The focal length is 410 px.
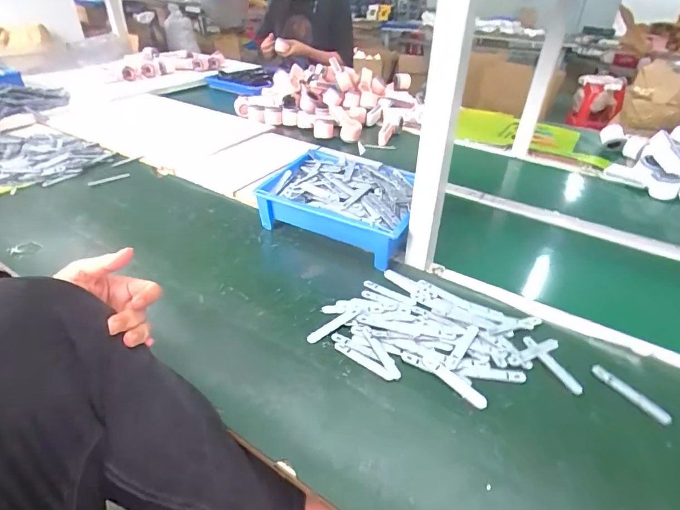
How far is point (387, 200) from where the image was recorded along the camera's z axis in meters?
0.766

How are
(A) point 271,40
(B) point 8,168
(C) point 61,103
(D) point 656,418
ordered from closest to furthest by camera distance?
1. (D) point 656,418
2. (B) point 8,168
3. (C) point 61,103
4. (A) point 271,40

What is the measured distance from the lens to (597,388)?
529mm

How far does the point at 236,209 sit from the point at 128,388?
1.816 feet

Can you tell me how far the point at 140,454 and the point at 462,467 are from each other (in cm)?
33.4

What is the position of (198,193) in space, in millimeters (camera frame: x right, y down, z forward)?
(-333, -145, 951)

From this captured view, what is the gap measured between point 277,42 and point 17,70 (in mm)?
1015

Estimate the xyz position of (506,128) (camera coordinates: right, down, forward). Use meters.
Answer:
(0.561, -0.428, 1.367)

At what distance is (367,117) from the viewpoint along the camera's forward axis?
1.375 metres

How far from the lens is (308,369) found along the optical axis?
1.799 ft

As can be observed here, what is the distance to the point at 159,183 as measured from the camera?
3.288ft

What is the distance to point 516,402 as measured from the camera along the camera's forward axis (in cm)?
50.8

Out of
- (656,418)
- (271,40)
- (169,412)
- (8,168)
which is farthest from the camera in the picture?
(271,40)

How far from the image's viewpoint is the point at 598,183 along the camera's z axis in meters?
1.080

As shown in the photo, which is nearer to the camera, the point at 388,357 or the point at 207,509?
the point at 207,509

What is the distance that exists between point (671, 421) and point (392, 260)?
1.430 feet

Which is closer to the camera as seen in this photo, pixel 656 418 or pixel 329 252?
pixel 656 418

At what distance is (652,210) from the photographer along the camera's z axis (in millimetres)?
1022

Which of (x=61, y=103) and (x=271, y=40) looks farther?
(x=271, y=40)

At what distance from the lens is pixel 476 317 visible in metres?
0.619

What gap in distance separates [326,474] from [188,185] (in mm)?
784

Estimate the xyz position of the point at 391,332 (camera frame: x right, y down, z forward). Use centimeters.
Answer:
(7.5, 11.4, 59.2)

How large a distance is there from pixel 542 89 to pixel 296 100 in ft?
2.411
